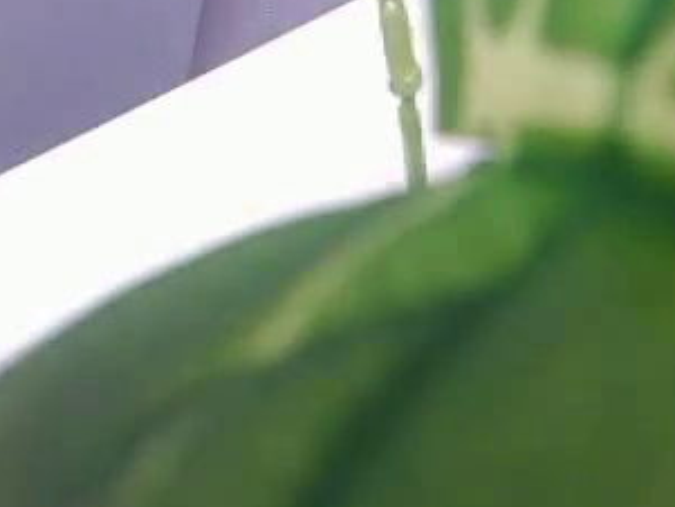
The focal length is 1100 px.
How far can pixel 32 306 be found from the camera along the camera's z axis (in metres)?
0.362

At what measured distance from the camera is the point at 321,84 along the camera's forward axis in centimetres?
52.5

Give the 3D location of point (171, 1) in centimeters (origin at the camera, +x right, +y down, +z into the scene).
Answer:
(-15.2, -23.2, 104.4)

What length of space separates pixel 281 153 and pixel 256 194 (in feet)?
0.109

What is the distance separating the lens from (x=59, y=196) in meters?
0.410

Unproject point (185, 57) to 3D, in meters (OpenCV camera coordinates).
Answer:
(-0.147, -0.191, 1.100)

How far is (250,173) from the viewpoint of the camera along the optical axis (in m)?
0.451

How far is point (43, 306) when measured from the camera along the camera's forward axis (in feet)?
1.192

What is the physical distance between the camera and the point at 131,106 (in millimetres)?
1060

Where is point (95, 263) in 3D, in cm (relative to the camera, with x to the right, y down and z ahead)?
(-8.2, 0.4, 38.6)

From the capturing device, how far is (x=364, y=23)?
0.585 metres

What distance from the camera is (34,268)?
0.377 meters

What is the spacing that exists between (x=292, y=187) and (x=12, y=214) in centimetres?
11.0

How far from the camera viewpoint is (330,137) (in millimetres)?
489
